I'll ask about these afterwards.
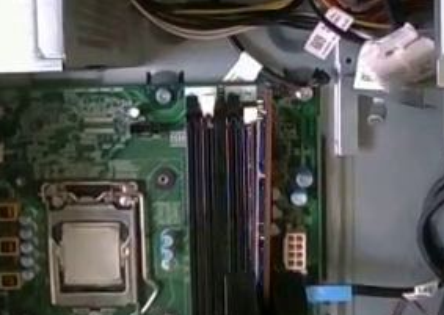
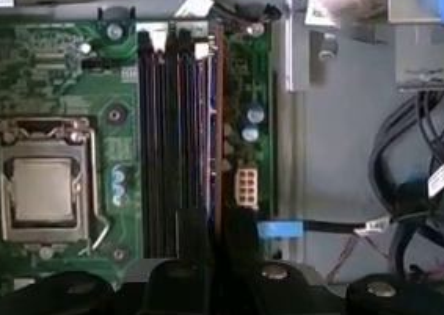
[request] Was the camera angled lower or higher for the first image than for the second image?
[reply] higher
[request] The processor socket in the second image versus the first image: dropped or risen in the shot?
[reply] risen
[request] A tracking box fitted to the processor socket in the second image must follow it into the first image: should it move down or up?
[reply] down
